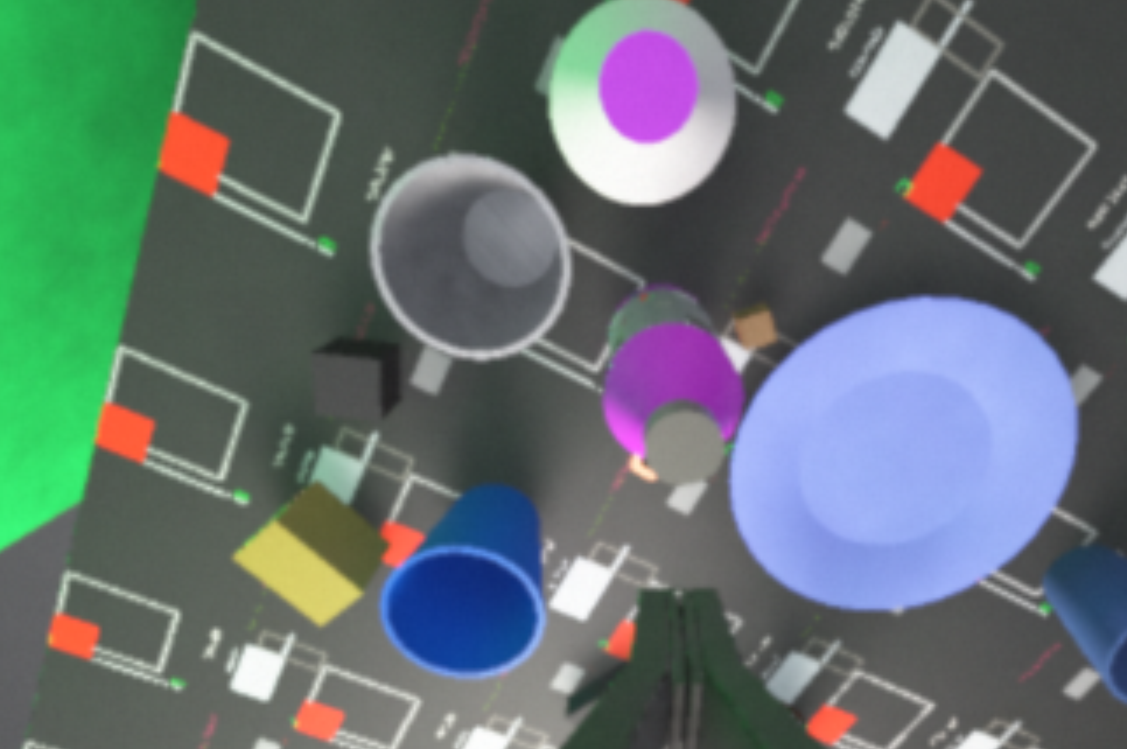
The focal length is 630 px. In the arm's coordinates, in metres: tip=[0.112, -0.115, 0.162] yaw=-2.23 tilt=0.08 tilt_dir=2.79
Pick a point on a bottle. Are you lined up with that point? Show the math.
Bottle: at (670, 379)
Spot straight below the gripper: (650, 404)
Error right in the image ≈ 0.007 m
Error up in the image ≈ 0.008 m
Image right, in the arm's axes = (cos(yaw), sin(yaw)) = (cos(-2.23), sin(-2.23)) = (-0.612, -0.790)
Image up, in the arm's axes = (-sin(yaw), cos(yaw)) = (0.790, -0.612)
Move = error right * image right + error up * image up = 0.007 * (-0.612, -0.790) + 0.008 * (0.790, -0.612) = (0.002, -0.010) m
Target = tip + move = (0.112, -0.115) + (0.002, -0.010) = (0.114, -0.125) m
Distance to move = sqrt(0.002^2 + (-0.010)^2) = 0.010 m
Lined up (within 0.02 m)? 0.010 < 0.02, so yes
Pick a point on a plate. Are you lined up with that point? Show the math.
Plate: at (904, 453)
Spot straight below the gripper: (650, 404)
Error right in the image ≈ 0.180 m
Error up in the image ≈ -0.082 m
Image right, in the arm's axes = (cos(yaw), sin(yaw)) = (cos(-2.23), sin(-2.23)) = (-0.612, -0.790)
Image up, in the arm's axes = (-sin(yaw), cos(yaw)) = (0.790, -0.612)
Move = error right * image right + error up * image up = 0.180 * (-0.612, -0.790) + (-0.082) * (0.790, -0.612) = (-0.175, -0.092) m
Target = tip + move = (0.112, -0.115) + (-0.175, -0.092) = (-0.063, -0.207) m
Distance to move = sqrt((-0.175)^2 + (-0.092)^2) = 0.198 m
Lined up (within 0.02 m)? 0.198 >= 0.02, so no
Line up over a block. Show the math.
Block: at (754, 327)
Spot straight below the gripper: (650, 404)
Error right in the image ≈ 0.065 m
Error up in the image ≈ 0.002 m
Image right, in the arm's axes = (cos(yaw), sin(yaw)) = (cos(-2.23), sin(-2.23)) = (-0.612, -0.790)
Image up, in the arm's axes = (-sin(yaw), cos(yaw)) = (0.790, -0.612)
Move = error right * image right + error up * image up = 0.065 * (-0.612, -0.790) + 0.002 * (0.790, -0.612) = (-0.038, -0.053) m
Target = tip + move = (0.112, -0.115) + (-0.038, -0.053) = (0.074, -0.168) m
Distance to move = sqrt((-0.038)^2 + (-0.053)^2) = 0.065 m
Lined up to begin with (within 0.02 m)? 0.065 >= 0.02, so no
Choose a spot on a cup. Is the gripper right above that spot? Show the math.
Cup: at (470, 257)
Spot straight below the gripper: (650, 404)
Error right in the image ≈ -0.101 m
Error up in the image ≈ 0.033 m
Image right, in the arm's axes = (cos(yaw), sin(yaw)) = (cos(-2.23), sin(-2.23)) = (-0.612, -0.790)
Image up, in the arm's axes = (-sin(yaw), cos(yaw)) = (0.790, -0.612)
Move = error right * image right + error up * image up = -0.101 * (-0.612, -0.790) + 0.033 * (0.790, -0.612) = (0.088, 0.060) m
Target = tip + move = (0.112, -0.115) + (0.088, 0.060) = (0.200, -0.055) m
Distance to move = sqrt(0.088^2 + 0.060^2) = 0.107 m
Lined up (within 0.02 m)? 0.107 >= 0.02, so no
